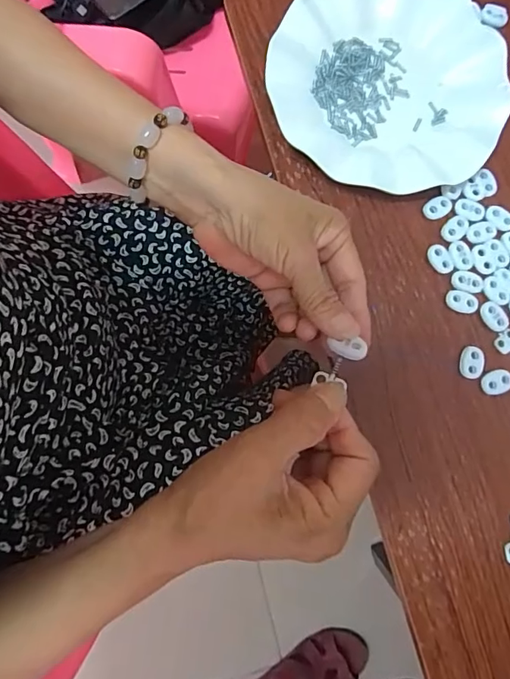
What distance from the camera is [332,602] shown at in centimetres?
86.1

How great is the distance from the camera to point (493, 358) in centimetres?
34.4

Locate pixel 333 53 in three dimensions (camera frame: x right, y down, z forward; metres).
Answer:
(0.065, -0.237, 0.345)

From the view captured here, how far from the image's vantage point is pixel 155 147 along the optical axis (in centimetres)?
25.1

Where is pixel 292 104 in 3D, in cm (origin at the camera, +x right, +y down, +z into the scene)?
(2.9, -18.5, 33.5)

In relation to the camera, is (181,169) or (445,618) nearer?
(181,169)

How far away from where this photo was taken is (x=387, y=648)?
2.723 ft

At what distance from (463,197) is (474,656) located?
0.31 metres

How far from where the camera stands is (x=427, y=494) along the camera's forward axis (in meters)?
0.34

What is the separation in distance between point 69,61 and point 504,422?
37.8cm

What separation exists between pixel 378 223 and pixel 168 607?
0.87 meters

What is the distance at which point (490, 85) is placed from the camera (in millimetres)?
335

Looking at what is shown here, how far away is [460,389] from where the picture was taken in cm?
34.7

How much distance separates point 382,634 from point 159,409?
623mm

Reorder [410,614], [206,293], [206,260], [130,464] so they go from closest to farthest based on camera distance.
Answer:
[410,614] < [130,464] < [206,260] < [206,293]

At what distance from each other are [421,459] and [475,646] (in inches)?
4.45

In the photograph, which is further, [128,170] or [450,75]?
[450,75]

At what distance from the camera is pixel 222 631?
0.91 m

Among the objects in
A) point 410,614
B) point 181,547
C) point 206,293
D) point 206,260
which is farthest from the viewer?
point 206,293

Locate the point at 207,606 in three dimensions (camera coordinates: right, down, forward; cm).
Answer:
(-8.7, 47.0, 93.6)

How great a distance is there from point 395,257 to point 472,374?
0.10 metres

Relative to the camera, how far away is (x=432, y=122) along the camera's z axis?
1.141 feet

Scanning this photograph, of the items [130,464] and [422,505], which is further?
[130,464]
